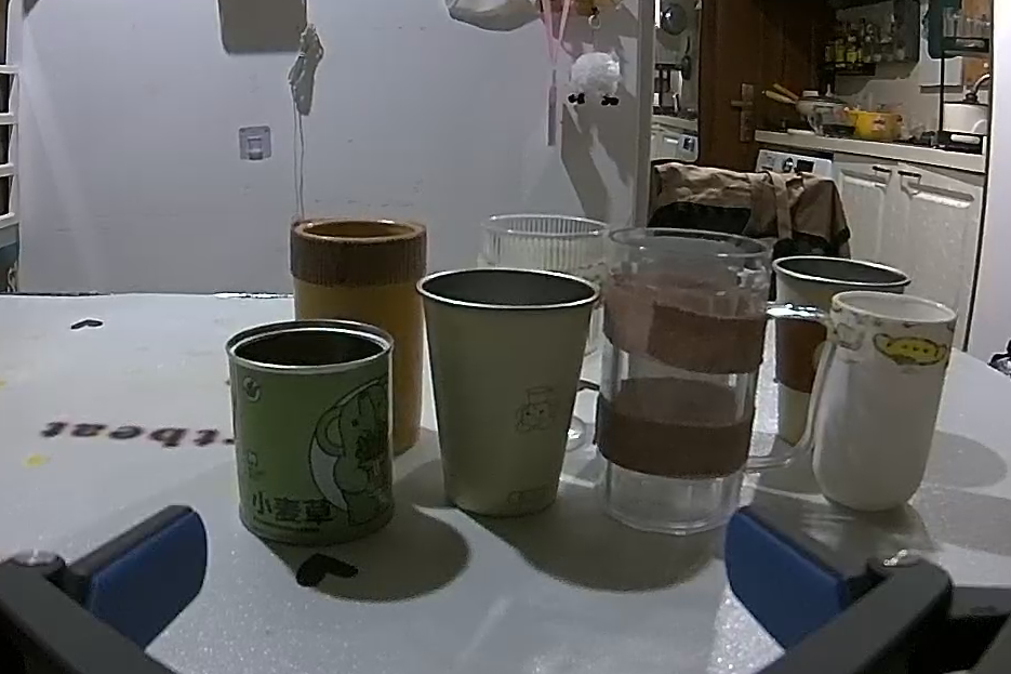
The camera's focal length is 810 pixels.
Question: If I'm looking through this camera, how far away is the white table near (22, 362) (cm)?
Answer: About 53.8 cm

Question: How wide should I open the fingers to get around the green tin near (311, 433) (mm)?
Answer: About 67 mm

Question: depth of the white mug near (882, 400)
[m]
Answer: About 0.329 m

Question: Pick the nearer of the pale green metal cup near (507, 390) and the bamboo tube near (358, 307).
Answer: The pale green metal cup

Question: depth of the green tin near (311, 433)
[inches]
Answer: About 12.3 in

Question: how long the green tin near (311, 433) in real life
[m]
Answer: About 0.102 m

